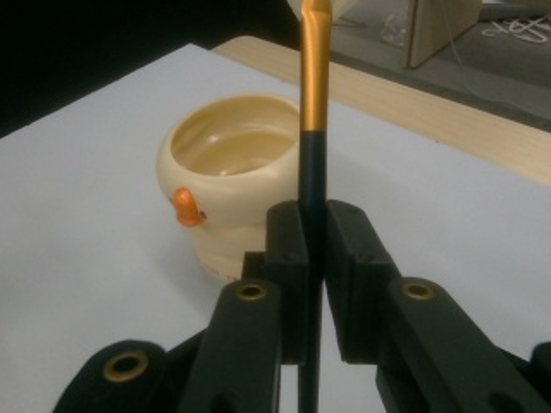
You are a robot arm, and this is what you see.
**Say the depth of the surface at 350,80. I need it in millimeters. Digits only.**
477

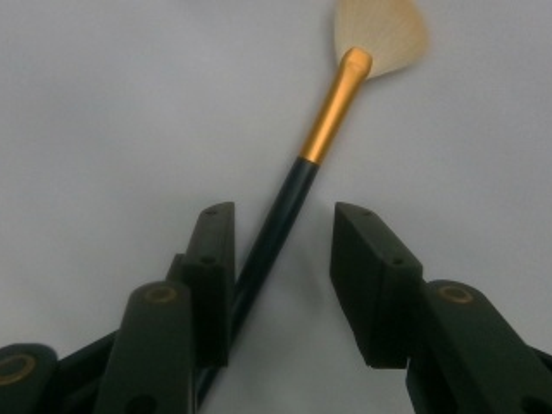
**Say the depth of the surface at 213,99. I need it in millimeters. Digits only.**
116

